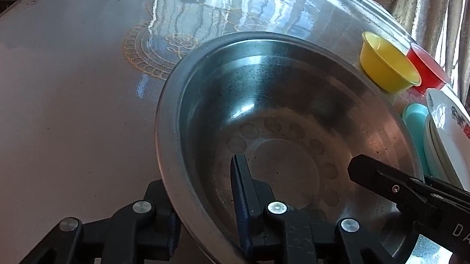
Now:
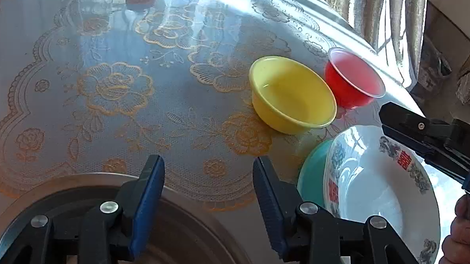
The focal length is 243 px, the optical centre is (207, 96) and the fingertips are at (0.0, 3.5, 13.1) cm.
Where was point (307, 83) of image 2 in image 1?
[398, 59]
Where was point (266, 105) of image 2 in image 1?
[380, 57]
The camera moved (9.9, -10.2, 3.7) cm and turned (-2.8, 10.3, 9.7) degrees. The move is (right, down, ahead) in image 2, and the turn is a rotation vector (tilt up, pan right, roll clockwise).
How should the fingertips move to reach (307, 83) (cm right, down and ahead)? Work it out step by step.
In image 1: (398, 59)
Lens distortion: too large to triangulate
Estimated depth: about 30.5 cm
Right of the camera: about 13.3 cm
Down from the camera: about -1.7 cm
From the fingertips = (right, down, depth) - fingertips = (13.3, -1.7, 30.5) - (0.0, 3.5, 13.1) = (13.3, -5.2, 17.4) cm
If I closed now, would that point be between the fingertips? no
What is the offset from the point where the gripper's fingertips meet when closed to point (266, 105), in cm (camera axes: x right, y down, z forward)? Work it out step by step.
In image 1: (380, 57)
Lens distortion: too large to triangulate
Estimated depth: about 24.2 cm
Right of the camera = (x - centre x) * depth / focal length = (266 - 207) * 24.2 / 243 = 5.9 cm
Down from the camera = (y - centre y) * depth / focal length = (105 - 96) * 24.2 / 243 = 0.9 cm
From the fingertips = (right, down, depth) - fingertips = (5.9, 0.9, 24.2) - (0.0, 3.5, 13.1) = (5.9, -2.6, 11.1) cm
If I closed now, would that point be between the fingertips? no
